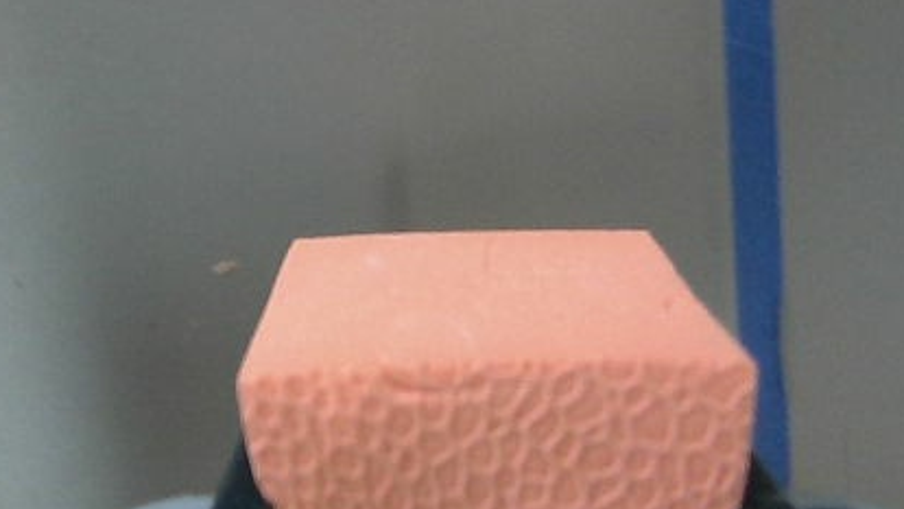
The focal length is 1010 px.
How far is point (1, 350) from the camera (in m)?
0.210
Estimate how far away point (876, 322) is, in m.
0.209
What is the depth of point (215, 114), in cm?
20.9
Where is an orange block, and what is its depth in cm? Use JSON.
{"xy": [496, 424], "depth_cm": 11.8}
